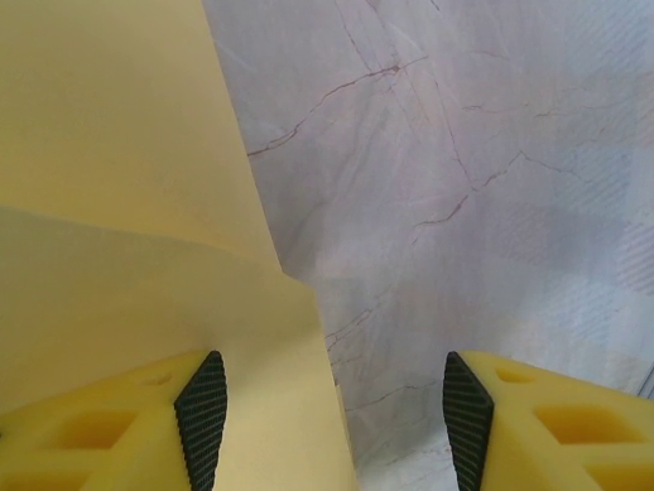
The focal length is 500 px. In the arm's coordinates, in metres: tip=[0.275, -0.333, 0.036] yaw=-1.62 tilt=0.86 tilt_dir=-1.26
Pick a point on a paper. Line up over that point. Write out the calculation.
Paper: pixel (101, 241)
Where the gripper would land: (270, 346)
Offset right in the picture: about -0.032 m
Offset up in the picture: about 0.029 m
Picture right, in the arm's axes = (cos(yaw), sin(yaw)) = (cos(-1.62), sin(-1.62)) = (-0.049, -0.999)
Picture up, in the arm's axes = (-sin(yaw), cos(yaw)) = (0.999, -0.049)
Move = offset right * picture right + offset up * picture up = -0.032 * (-0.049, -0.999) + 0.029 * (0.999, -0.049) = (0.031, 0.031) m
New position = tip + move = (0.275, -0.333) + (0.031, 0.031) = (0.306, -0.302) m
Distance to move = sqrt(0.031^2 + 0.031^2) = 0.044 m
Lined up before the move (within 0.02 m)? 0.044 >= 0.02, so no
